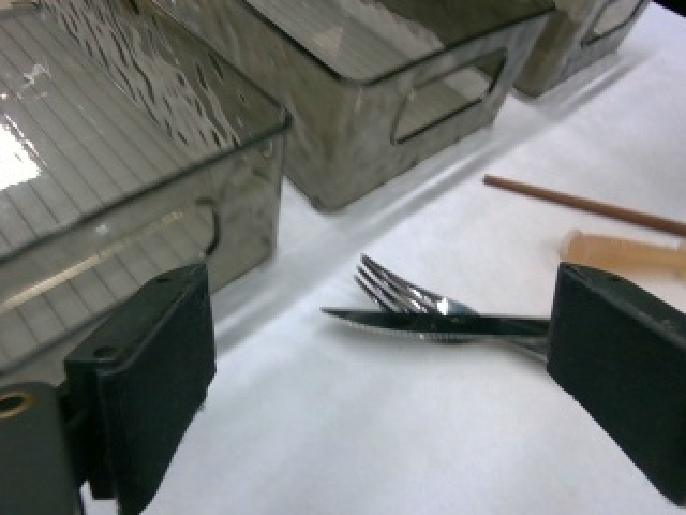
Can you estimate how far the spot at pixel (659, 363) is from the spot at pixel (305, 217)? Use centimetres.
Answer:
17.7 centimeters
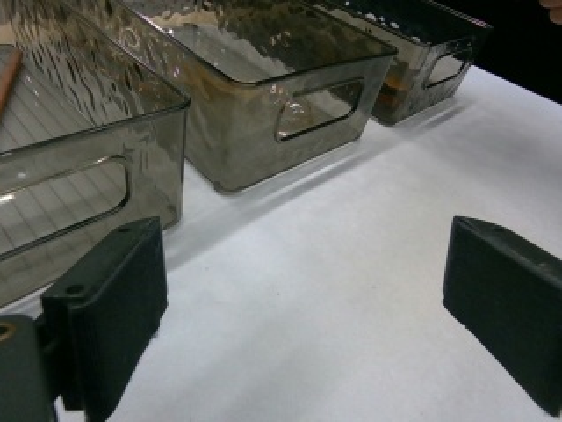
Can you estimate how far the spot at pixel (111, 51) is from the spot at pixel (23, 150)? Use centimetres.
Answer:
10.4 centimeters
